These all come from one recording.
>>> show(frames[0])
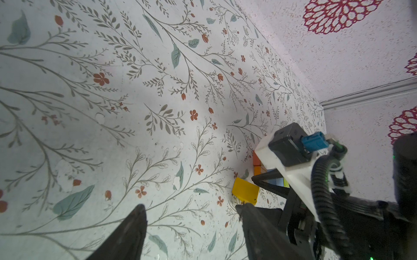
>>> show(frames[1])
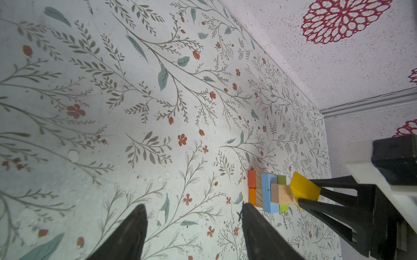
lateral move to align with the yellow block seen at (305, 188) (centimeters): right: 17.0
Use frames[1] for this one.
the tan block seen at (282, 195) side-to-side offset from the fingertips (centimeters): right: 14.7
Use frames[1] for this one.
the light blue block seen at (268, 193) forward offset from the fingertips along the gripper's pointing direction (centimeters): 11.4
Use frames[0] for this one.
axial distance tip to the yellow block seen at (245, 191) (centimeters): 11.5
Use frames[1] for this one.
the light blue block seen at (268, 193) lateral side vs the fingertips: right
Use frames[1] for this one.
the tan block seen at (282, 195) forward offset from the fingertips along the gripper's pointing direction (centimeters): 10.8
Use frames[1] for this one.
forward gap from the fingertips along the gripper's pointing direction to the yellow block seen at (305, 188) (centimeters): 9.8
